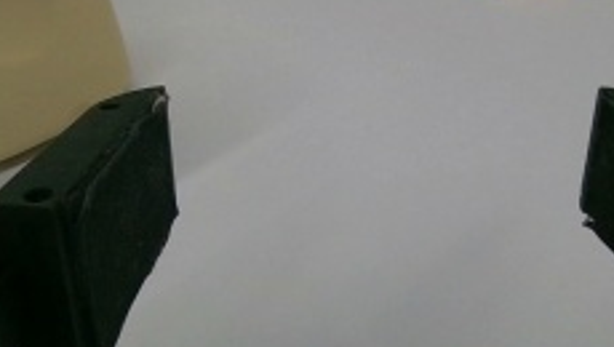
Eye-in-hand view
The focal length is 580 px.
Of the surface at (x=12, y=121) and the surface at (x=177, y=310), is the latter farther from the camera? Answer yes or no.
no

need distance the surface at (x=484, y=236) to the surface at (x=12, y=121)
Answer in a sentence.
A string stretched from the surface at (x=484, y=236) to the surface at (x=12, y=121) would measure 18.2 cm.

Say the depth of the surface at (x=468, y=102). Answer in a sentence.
The surface at (x=468, y=102) is at a depth of 25.2 cm.

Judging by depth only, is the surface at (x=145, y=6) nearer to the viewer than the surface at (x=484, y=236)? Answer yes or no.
no

